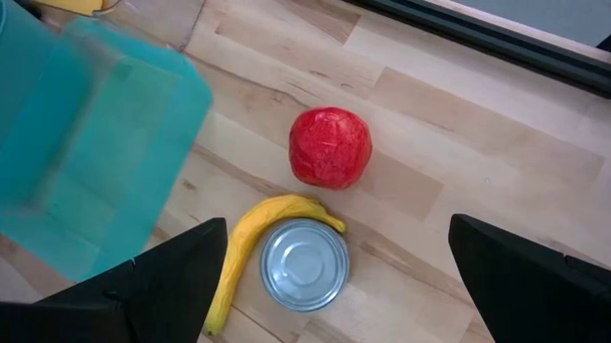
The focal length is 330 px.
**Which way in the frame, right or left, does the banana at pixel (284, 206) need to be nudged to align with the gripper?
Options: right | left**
right

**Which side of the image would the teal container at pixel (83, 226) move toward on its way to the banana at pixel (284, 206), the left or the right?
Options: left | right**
right

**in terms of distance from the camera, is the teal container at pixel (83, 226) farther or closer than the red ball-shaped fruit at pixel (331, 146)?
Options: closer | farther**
farther

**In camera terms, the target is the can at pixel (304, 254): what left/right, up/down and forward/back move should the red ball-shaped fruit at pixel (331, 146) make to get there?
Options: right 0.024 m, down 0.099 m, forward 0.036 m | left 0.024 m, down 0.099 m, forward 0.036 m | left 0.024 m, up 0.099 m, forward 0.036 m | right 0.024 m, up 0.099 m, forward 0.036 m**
left 0.024 m, down 0.099 m, forward 0.036 m

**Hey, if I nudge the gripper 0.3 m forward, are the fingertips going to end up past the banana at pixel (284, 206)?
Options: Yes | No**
Yes

